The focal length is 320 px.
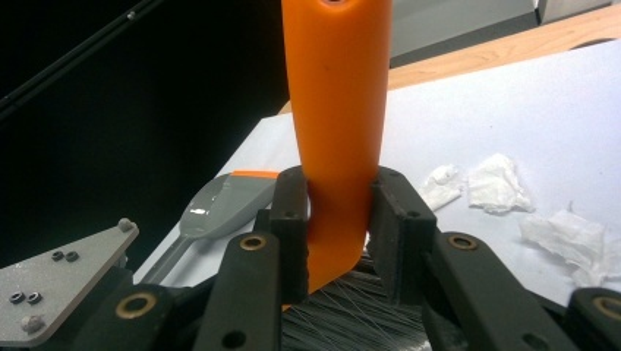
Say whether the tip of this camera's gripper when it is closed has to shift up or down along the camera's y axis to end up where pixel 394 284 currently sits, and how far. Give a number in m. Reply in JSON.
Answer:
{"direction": "down", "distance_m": 0.021}

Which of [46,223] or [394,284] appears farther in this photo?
[46,223]

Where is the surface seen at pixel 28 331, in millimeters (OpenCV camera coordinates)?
(-104, 58, 118)

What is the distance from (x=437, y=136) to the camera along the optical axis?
1.084 feet

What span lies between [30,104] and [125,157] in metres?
0.173

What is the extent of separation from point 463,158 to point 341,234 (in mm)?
232

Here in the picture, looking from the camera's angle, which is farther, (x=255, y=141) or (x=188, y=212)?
(x=255, y=141)

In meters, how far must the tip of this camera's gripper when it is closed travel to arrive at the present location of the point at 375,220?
0.022

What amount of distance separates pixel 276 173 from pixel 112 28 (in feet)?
1.589

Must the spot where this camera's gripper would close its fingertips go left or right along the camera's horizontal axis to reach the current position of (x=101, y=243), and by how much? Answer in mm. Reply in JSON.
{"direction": "left", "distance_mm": 107}

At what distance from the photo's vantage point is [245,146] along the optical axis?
64.8 centimetres

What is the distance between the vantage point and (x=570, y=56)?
0.969 feet

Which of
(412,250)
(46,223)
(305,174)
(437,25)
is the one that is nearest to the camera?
(412,250)

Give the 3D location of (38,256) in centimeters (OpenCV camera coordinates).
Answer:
(-12.4, 3.7, 14.4)

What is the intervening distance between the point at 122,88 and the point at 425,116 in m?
0.605

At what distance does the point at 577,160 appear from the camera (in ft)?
0.740

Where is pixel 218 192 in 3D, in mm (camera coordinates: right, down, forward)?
(-162, 31, 569)

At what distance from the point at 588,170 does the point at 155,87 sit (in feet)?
2.433

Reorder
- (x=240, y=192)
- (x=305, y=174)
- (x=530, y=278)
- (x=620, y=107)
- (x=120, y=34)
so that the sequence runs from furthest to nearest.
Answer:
(x=120, y=34)
(x=240, y=192)
(x=620, y=107)
(x=530, y=278)
(x=305, y=174)

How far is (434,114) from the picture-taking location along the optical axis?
0.359m

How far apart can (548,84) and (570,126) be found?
2.51 inches

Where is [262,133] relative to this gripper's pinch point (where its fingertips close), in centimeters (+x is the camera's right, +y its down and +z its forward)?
(-10.3, -8.9, 52.8)

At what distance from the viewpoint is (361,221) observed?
0.099 m

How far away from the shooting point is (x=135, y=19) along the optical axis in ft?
2.196

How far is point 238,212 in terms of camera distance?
466 millimetres

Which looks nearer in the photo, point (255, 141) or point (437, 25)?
point (255, 141)

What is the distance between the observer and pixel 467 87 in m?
0.356
